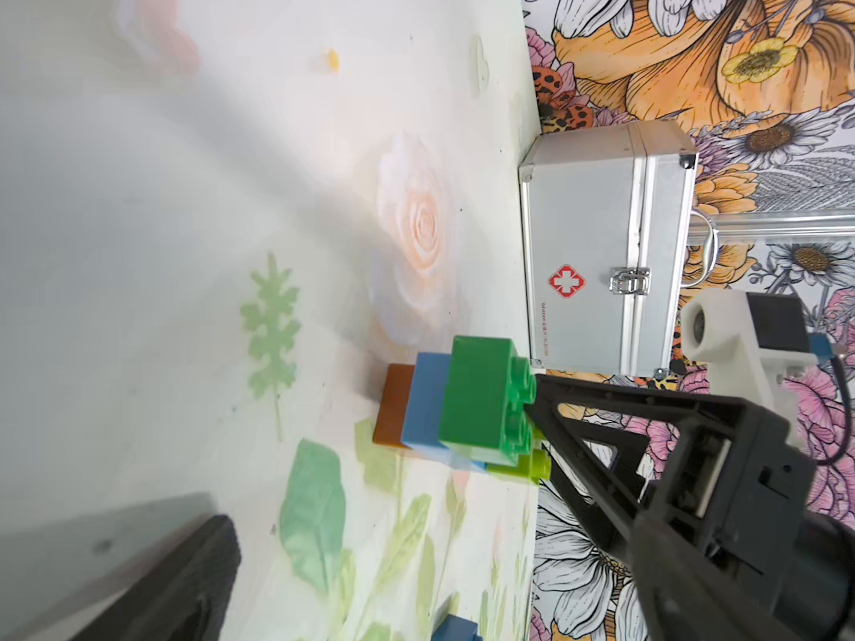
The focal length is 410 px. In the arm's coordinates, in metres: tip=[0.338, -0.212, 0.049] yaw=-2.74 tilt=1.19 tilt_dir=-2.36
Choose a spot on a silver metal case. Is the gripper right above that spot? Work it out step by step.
Silver metal case: pixel (608, 181)
Going straight down, the gripper lands at: (287, 496)
Gap right in the picture: about 0.363 m
Gap up in the picture: about 0.131 m
Picture right, in the arm's axes = (cos(yaw), sin(yaw)) = (cos(-2.74), sin(-2.74)) = (-0.920, -0.391)
Picture up, in the arm's axes = (-sin(yaw), cos(yaw)) = (0.391, -0.920)
Move = gap right * picture right + gap up * picture up = 0.363 * (-0.920, -0.391) + 0.131 * (0.391, -0.920) = (-0.283, -0.262) m
New position = tip + move = (0.338, -0.212) + (-0.283, -0.262) = (0.055, -0.474) m
Distance to move = sqrt((-0.283)^2 + (-0.262)^2) = 0.386 m
Lined up (within 0.02 m)? 0.386 >= 0.02, so no
